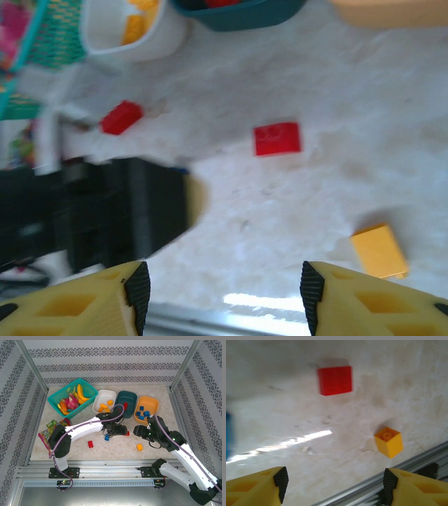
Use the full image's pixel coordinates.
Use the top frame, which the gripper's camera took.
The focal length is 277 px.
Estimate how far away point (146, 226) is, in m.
0.153
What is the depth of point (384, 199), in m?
0.253
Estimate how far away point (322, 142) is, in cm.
28.5
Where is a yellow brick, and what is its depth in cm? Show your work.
Pixel: (378, 251)
Edges: (361, 262), (398, 246)
Size in the image = √((398 - 361)² + (262 - 246)²) = 40 px
Actual size ≈ 3.2 cm
Depth = focal length × actual size / size in the image = 277 × 3.2 / 40 = 22.2 cm
